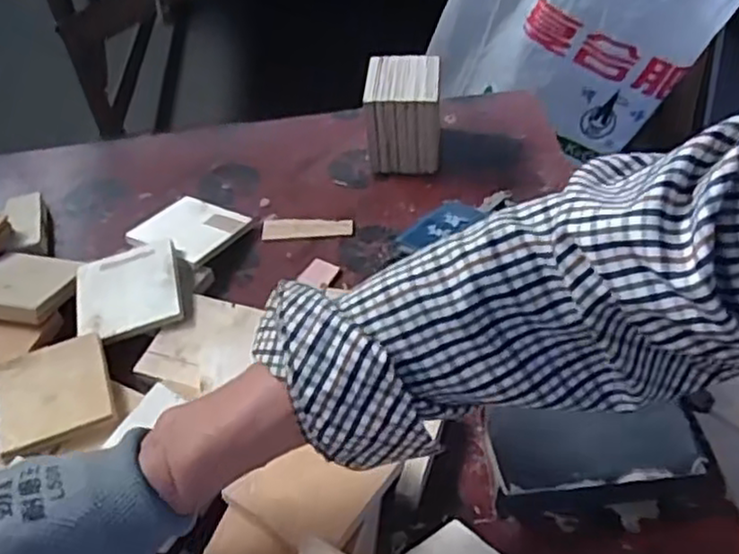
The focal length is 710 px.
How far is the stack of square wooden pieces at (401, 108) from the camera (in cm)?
76.3
